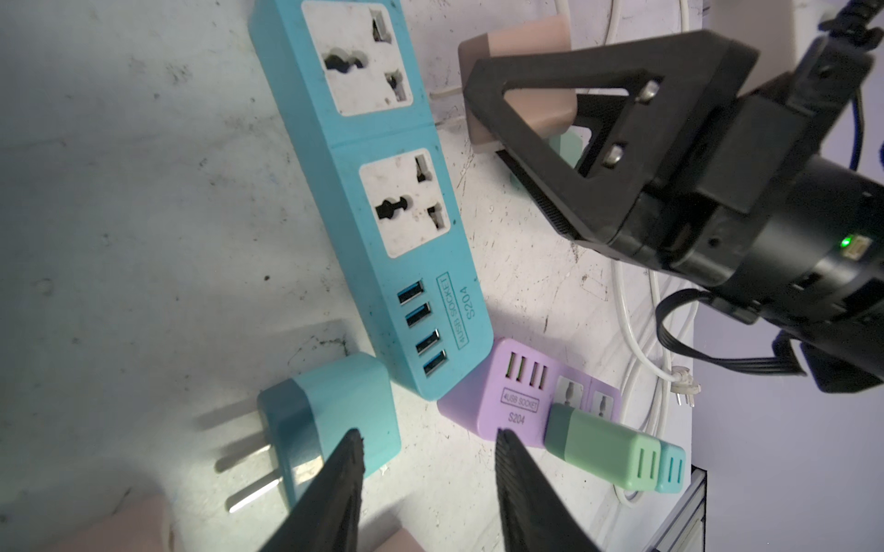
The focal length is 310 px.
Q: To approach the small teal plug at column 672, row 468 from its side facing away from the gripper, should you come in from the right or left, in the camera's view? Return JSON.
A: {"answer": "right"}
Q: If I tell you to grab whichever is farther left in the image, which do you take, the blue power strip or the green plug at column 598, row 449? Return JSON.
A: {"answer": "the blue power strip"}
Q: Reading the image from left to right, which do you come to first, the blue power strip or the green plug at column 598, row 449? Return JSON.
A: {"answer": "the blue power strip"}
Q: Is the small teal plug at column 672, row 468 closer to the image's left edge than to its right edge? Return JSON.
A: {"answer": "no"}
